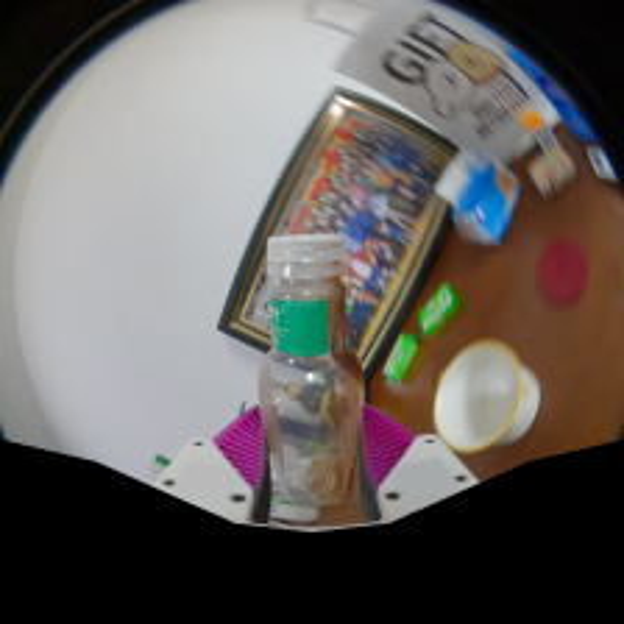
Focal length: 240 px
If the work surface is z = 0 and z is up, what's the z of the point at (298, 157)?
32.7 centimeters
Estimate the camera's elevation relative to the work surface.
27.8 centimeters
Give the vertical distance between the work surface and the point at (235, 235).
38.4 centimeters
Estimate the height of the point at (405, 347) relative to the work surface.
1.9 centimeters
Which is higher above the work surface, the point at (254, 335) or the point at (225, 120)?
The point at (225, 120)
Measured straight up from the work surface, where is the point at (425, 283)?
0.0 centimeters
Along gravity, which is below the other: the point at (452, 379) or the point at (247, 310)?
The point at (452, 379)
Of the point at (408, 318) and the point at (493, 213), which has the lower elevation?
The point at (408, 318)
